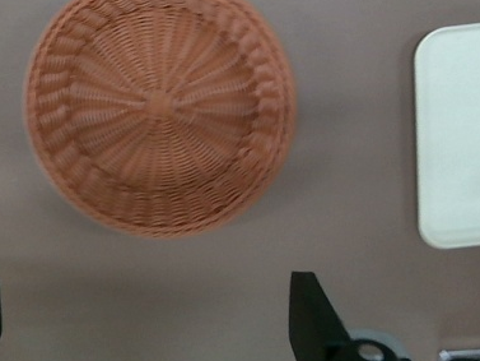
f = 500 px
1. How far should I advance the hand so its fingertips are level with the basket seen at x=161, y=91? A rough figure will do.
About 16 in.
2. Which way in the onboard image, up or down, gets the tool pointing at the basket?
Up.
